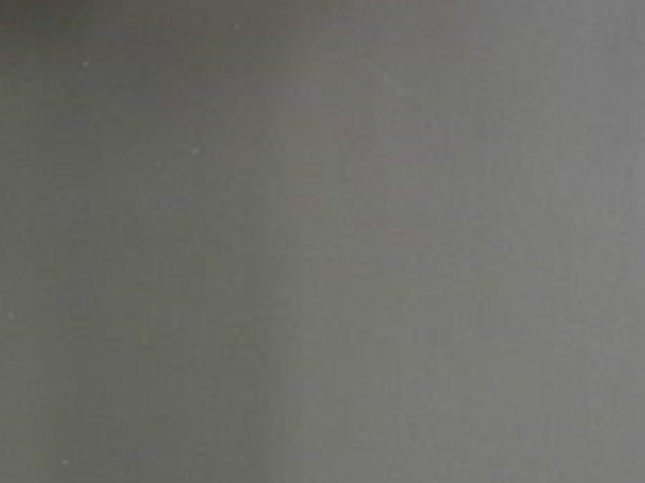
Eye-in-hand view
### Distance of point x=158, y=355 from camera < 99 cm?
Yes.

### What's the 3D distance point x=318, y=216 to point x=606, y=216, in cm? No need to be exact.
Around 12 cm.

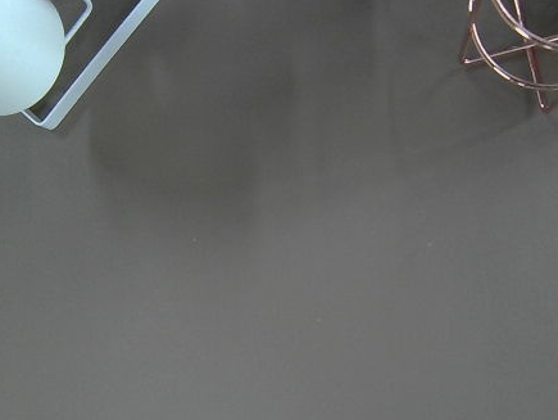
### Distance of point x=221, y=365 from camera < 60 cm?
Yes.

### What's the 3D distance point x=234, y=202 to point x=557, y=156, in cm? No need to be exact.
Around 21 cm.

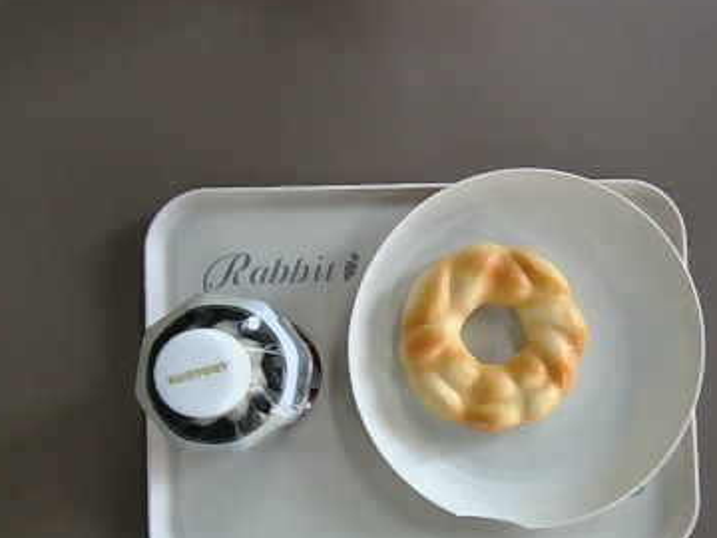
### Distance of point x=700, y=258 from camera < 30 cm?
No.

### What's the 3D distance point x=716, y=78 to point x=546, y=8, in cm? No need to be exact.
Around 11 cm.

